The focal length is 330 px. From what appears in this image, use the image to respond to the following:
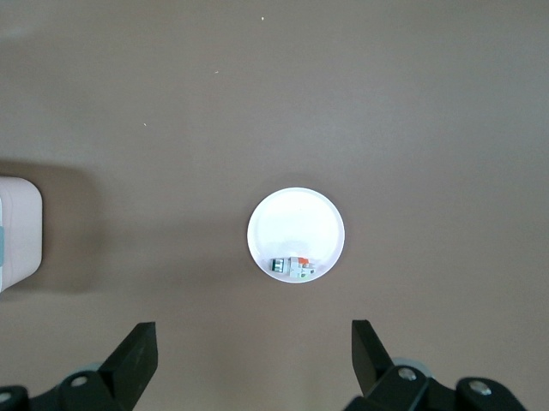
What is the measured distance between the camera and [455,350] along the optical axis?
672 millimetres

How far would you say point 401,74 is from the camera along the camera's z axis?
0.61 metres

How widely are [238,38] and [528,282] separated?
73.7cm

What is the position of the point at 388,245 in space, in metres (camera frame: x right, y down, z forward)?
(0.218, 0.075, 0.649)

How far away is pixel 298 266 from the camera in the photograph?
61.8 cm

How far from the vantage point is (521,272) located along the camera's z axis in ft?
2.14

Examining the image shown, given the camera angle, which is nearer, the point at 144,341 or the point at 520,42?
the point at 144,341

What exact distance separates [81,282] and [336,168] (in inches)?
21.89

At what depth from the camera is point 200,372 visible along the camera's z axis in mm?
682

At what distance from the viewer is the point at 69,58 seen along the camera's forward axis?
0.61 m

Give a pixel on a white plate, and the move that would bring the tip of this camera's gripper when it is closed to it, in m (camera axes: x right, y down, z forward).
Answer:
[296, 224], offset (0.049, -0.025, 0.479)

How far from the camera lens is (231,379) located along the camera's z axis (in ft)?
2.24

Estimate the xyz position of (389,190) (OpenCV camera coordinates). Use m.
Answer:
(0.218, -0.031, 0.637)

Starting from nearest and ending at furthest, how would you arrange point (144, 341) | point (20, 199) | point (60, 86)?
point (144, 341)
point (20, 199)
point (60, 86)

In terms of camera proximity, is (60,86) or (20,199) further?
(60,86)

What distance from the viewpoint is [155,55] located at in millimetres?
612

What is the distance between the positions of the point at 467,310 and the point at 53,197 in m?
0.85

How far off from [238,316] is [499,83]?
0.67 metres
